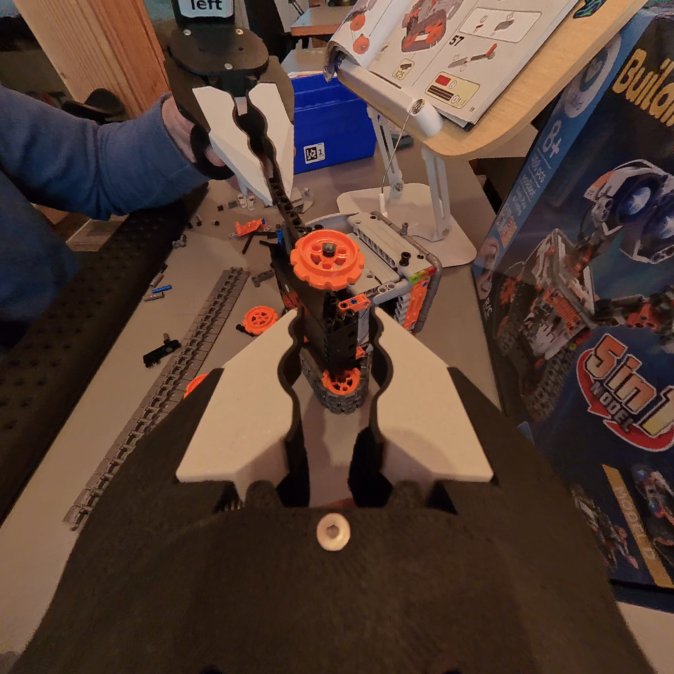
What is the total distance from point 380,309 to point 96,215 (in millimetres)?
544

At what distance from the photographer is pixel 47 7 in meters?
0.54

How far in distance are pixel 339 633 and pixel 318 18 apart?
8.132 feet

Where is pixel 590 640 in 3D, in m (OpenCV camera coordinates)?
(0.035, 0.042, 0.039)

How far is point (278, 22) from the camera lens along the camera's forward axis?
1.83m

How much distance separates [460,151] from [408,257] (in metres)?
0.10

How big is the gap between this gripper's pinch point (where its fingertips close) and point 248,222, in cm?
36.7

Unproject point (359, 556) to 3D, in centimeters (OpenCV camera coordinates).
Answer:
(0.4, 3.6, 4.7)

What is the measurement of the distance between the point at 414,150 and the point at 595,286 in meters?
0.56

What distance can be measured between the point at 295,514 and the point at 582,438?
190mm

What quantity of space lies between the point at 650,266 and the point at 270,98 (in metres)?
0.27

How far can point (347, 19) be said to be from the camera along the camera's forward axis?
305mm

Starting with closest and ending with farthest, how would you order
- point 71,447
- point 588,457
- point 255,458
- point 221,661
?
point 221,661, point 255,458, point 588,457, point 71,447

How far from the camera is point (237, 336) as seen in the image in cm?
32.8

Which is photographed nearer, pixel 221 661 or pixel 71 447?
pixel 221 661

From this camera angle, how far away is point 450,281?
1.185ft

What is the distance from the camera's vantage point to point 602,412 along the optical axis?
15.4cm

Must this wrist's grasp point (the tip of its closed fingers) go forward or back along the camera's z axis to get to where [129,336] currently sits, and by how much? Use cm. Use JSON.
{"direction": "forward", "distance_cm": 18.3}

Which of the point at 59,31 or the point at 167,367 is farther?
the point at 59,31

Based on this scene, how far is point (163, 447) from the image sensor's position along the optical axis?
6.7 cm

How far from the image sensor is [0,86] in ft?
1.09

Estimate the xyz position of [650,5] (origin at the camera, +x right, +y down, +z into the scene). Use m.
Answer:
(0.188, -0.199, 0.169)

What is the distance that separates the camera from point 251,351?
0.328 feet

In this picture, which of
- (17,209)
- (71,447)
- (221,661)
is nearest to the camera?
(221,661)

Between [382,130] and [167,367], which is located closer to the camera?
[167,367]

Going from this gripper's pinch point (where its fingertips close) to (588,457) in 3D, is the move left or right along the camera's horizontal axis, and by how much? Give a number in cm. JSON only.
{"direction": "right", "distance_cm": 14.2}

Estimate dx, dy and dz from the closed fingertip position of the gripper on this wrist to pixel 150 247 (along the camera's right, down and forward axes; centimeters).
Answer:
(-26.8, -11.3, 25.2)
